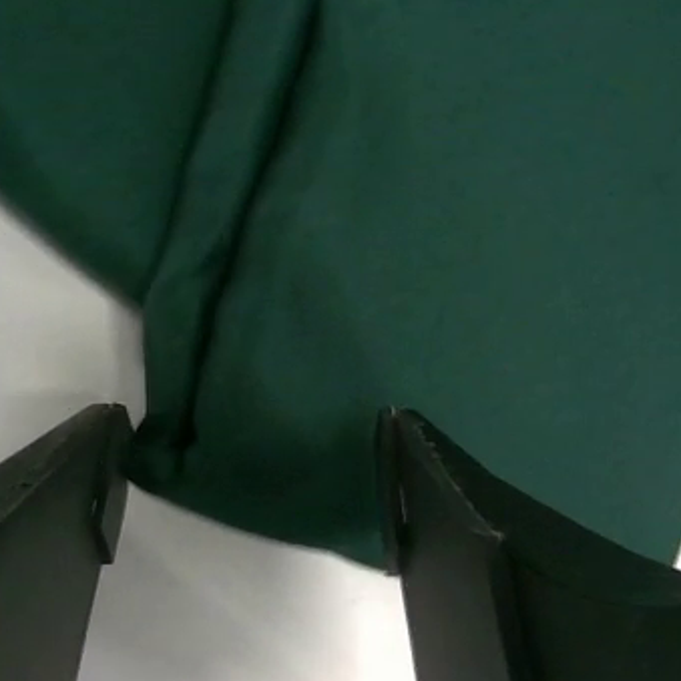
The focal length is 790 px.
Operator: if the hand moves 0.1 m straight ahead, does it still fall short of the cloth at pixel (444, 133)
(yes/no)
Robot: No
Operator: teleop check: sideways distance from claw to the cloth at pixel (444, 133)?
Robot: It comes to 4.3 cm to the right.
